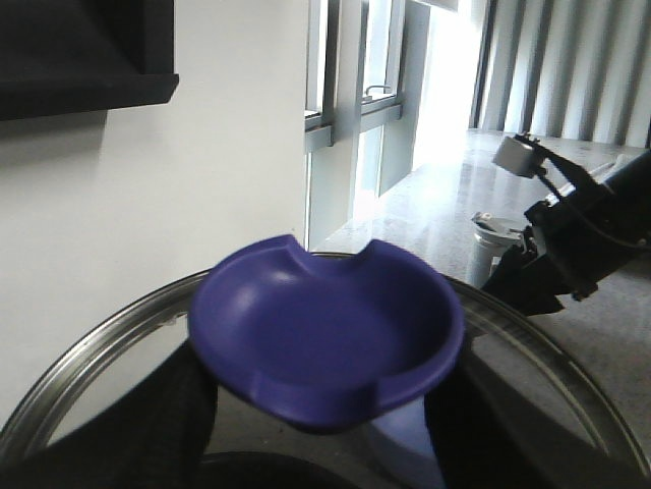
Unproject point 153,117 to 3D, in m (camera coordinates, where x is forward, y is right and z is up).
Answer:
(0.471, -0.162, 0.099)

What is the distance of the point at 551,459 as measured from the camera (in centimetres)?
6.8

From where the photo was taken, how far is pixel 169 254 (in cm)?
53.1

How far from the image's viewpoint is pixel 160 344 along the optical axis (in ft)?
0.546

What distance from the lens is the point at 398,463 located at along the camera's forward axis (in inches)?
16.45

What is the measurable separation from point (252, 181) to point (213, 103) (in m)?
0.136

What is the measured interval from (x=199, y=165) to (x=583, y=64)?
7.014 ft

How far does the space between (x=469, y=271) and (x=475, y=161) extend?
3.434 ft

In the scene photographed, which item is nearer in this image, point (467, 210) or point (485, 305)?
point (485, 305)

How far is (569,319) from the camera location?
717mm

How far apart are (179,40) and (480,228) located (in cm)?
45.4

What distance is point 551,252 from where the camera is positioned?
0.349 meters

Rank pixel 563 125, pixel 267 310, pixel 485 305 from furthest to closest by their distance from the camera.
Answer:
pixel 563 125 → pixel 485 305 → pixel 267 310

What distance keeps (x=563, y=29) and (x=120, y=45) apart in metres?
2.260

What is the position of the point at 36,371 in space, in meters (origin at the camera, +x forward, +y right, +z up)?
(0.407, -0.233, -0.118)

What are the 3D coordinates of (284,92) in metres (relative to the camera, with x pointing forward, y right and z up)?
(0.690, -0.058, 0.181)

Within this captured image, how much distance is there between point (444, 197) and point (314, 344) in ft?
3.910

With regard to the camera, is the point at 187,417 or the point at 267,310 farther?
the point at 267,310

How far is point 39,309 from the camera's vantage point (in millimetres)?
399

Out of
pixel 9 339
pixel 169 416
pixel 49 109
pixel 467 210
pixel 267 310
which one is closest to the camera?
pixel 169 416

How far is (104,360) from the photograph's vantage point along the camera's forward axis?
0.157 m

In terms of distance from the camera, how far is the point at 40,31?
0.310 metres
